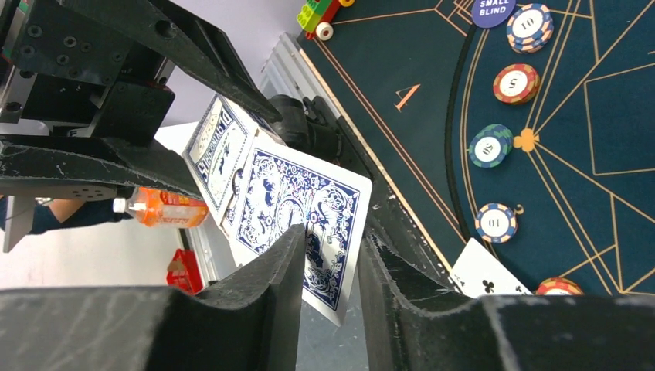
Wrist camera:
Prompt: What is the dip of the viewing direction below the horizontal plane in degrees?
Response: 43

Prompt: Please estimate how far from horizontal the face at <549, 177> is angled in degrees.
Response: 0

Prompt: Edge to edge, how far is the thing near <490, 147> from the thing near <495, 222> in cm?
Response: 4

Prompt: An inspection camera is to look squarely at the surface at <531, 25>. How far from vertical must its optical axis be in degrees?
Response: 2

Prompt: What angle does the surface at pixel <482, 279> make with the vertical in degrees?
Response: 81

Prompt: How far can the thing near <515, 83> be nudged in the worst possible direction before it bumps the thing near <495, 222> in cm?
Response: 10

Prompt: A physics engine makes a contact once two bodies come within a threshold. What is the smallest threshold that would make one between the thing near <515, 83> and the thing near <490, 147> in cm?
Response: 2

